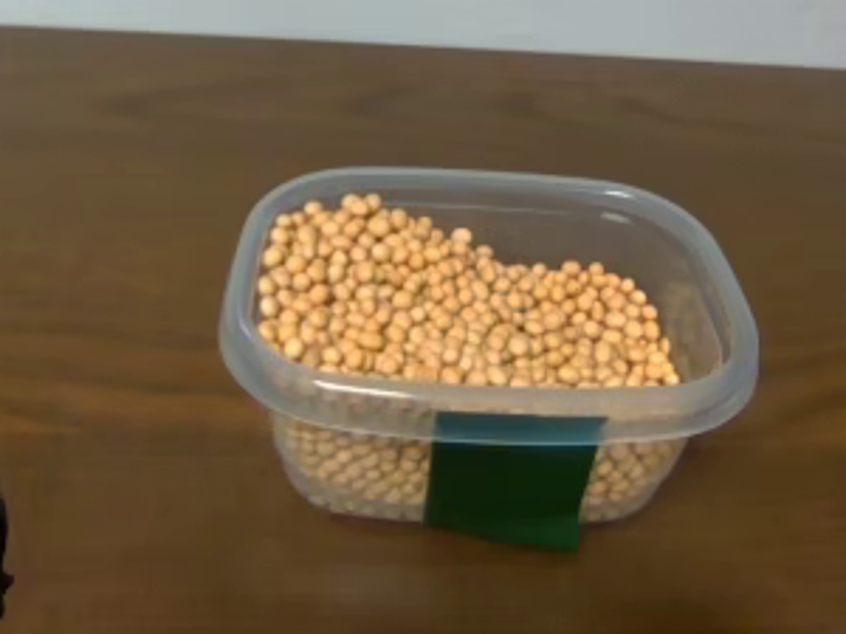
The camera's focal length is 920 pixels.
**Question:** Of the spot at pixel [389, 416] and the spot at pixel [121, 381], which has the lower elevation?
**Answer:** spot at pixel [121, 381]

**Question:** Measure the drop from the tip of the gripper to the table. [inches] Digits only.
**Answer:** 6.6

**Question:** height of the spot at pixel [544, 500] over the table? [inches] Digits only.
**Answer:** 0.9

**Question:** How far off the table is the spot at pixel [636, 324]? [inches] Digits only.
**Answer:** 1.6

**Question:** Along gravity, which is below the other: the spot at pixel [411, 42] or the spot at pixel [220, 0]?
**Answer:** spot at pixel [411, 42]

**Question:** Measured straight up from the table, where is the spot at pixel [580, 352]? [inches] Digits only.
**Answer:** 1.6

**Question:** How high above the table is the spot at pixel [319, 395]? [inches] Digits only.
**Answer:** 2.8

